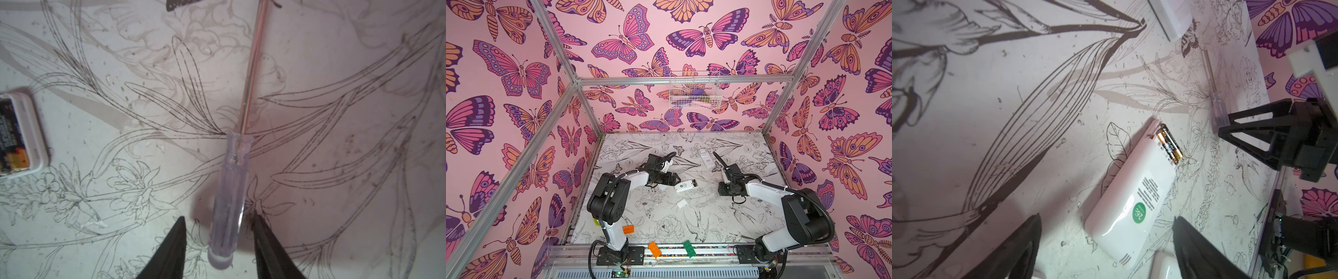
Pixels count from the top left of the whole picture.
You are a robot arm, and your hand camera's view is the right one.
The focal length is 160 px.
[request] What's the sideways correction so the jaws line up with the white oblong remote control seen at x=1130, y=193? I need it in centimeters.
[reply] 2.2 centimetres to the right.
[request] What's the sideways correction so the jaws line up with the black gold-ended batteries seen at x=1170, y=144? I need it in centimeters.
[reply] 7.1 centimetres to the right.
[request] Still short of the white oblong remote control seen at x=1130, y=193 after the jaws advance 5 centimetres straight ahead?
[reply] No.
